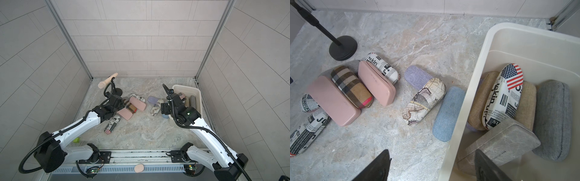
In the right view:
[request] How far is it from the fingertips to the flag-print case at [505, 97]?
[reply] approximately 21 cm
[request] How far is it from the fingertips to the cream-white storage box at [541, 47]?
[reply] approximately 28 cm
